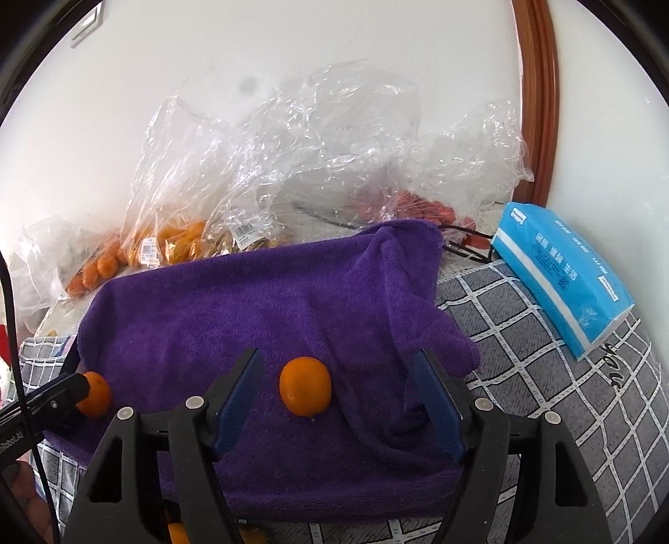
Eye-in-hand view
Of the two, the point at x=461, y=196 and the grey grid-patterned cloth at x=543, y=356, which one is farther back?
My answer is the point at x=461, y=196.

What depth would a depth sensor at the camera report for the plain white wall at x=208, y=84? Use cm.
The depth is 24.5cm.

Compute the norm of the vector from the plain white wall at x=208, y=84 to the grey grid-patterned cloth at x=543, y=356. Use cm.
It's about 48.7cm.

Does the point at x=312, y=127 fall at a range of less than 30cm from the camera?
Yes

